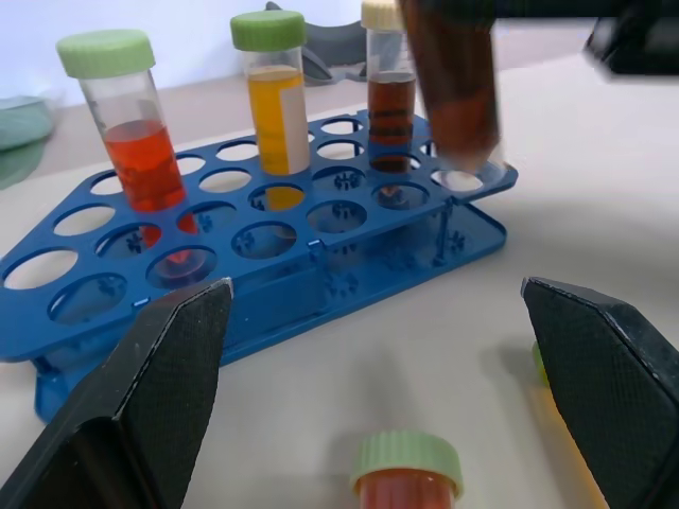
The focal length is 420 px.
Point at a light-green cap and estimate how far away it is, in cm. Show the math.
Position in the image: (104, 53)
Opposite edges: (62, 59), (150, 48)
Size in the image = sqrt((150 - 62)^2 + (59 - 48)^2) = 89 px
True size ≈ 3.4 cm
Depth = focal length * true size / size in the image = 420 * 3.4 / 89 = 16.0 cm
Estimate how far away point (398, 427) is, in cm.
15.1
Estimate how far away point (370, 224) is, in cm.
18.6
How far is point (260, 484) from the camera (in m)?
0.137
